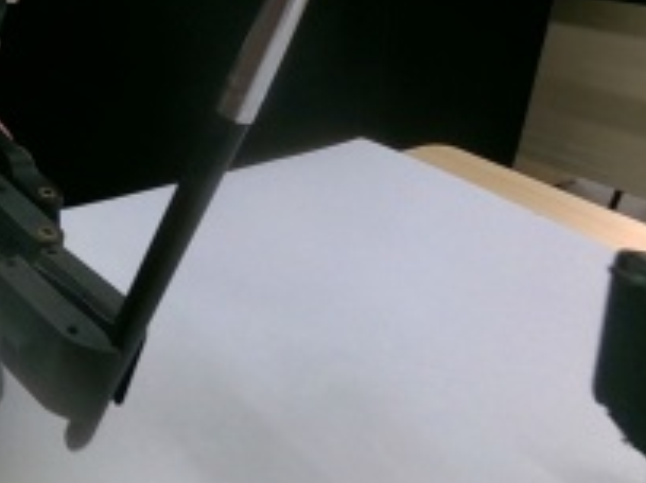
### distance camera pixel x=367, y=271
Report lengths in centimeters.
approximately 44.2 cm

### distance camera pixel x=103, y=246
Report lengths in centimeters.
approximately 45.4 cm

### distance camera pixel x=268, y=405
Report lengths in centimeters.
approximately 32.8 cm

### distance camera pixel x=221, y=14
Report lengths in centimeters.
approximately 83.0 cm

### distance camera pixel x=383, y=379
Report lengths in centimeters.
approximately 35.0 cm

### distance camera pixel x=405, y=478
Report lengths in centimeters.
approximately 29.5 cm

